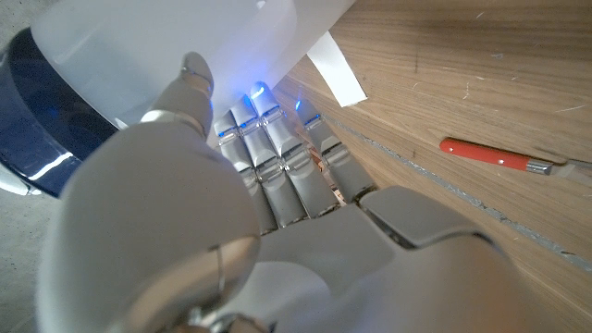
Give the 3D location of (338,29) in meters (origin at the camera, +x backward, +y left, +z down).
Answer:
(-0.312, -0.070, -0.197)

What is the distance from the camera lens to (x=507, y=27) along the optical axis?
161mm

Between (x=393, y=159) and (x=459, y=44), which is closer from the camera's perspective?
(x=459, y=44)

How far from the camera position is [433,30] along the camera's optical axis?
20.6 centimetres

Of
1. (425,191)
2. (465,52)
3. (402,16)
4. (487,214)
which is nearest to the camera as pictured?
(465,52)

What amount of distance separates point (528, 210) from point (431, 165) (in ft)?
0.387

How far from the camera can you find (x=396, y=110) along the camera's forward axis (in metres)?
0.323

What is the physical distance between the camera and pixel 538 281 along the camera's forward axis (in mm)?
311

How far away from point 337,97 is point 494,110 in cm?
27.7

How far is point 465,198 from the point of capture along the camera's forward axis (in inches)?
12.74

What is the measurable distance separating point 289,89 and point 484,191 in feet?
1.740

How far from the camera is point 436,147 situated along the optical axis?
11.98 inches

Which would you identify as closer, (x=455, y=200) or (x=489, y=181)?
(x=489, y=181)

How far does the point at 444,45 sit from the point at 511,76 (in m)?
0.061

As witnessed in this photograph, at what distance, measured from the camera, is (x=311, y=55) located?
0.417 metres

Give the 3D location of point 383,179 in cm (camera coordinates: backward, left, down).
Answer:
(-52.3, -23.2, 2.0)

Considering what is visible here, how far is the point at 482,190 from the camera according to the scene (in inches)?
11.23

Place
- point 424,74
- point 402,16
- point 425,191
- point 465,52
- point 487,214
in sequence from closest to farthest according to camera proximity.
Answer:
point 465,52 → point 402,16 → point 424,74 → point 487,214 → point 425,191

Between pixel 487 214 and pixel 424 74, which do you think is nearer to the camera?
pixel 424 74

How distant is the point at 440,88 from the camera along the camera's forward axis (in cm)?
23.9

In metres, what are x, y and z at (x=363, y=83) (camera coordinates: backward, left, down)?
(-0.344, -0.120, -0.134)

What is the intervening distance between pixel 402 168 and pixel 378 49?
229 millimetres

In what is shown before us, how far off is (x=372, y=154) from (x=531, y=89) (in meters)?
0.313
